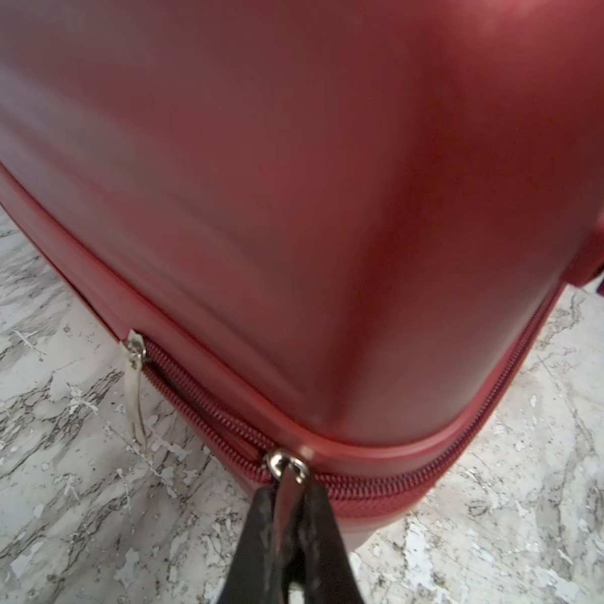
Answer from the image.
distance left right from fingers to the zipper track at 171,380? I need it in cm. left by 4.1
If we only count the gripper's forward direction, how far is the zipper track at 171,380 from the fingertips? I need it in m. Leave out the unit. 0.043
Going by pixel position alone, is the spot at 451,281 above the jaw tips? Yes
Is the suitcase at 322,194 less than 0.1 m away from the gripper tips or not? Yes
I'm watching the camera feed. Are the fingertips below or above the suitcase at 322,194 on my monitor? Below
